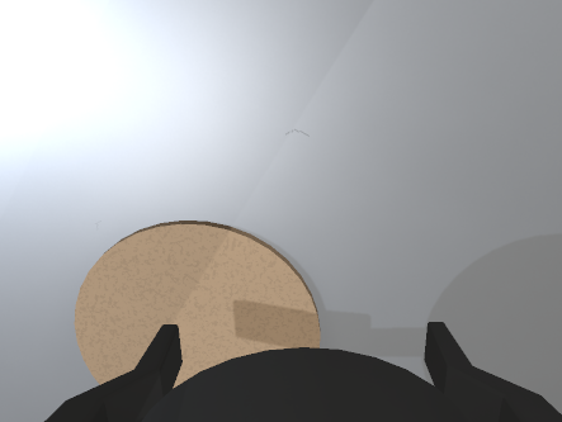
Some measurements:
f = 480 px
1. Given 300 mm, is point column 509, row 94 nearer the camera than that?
Yes.
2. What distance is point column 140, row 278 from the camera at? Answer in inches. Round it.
Approximately 7 in.
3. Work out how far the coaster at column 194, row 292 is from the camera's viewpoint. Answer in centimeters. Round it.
Approximately 19 cm.
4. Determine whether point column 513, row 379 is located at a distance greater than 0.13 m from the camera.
Yes.
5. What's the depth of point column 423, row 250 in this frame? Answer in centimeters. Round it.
Approximately 18 cm.
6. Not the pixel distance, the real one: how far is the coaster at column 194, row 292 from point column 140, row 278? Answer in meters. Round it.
Approximately 0.02 m.
